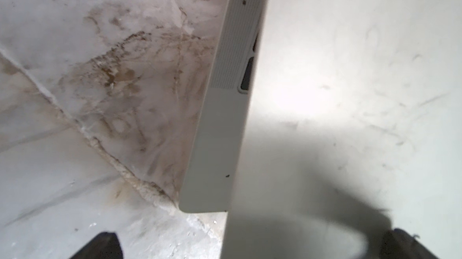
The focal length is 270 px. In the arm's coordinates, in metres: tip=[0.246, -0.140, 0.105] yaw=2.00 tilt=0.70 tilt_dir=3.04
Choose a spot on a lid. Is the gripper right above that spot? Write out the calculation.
Lid: pixel (413, 32)
Going straight down, the gripper lands at: (203, 194)
Gap right in the image ≈ 0.033 m
Gap up in the image ≈ 0.065 m
Image right, in the arm's axes = (cos(yaw), sin(yaw)) = (cos(2.00), sin(2.00)) = (-0.416, 0.909)
Image up, in the arm's axes = (-sin(yaw), cos(yaw)) = (-0.909, -0.416)
Move = gap right · image right + gap up · image up = 0.033 · (-0.416, 0.909) + 0.065 · (-0.909, -0.416) = (-0.073, 0.003) m
Target = tip + move = (0.246, -0.140) + (-0.073, 0.003) = (0.173, -0.137) m
Distance to move = √((-0.073)² + 0.003²) = 0.073 m
Lined up (within 0.02 m)? 0.073 ≥ 0.02, so no
